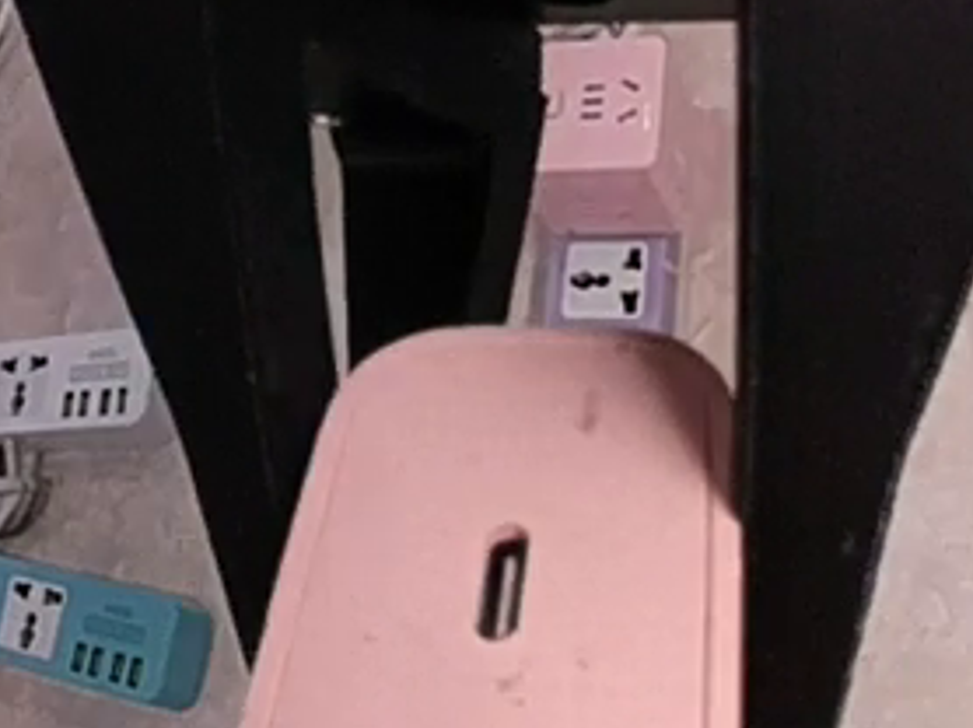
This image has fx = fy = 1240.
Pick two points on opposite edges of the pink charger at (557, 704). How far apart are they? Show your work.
Physical span ≈ 2.7 cm
Edge pixels: (252, 686), (737, 716)
Span in the image = √((737 - 252)² + (716 - 686)²) = 486 px
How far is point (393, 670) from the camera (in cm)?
6.6
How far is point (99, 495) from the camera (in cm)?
57.2
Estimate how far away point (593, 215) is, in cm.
49.8
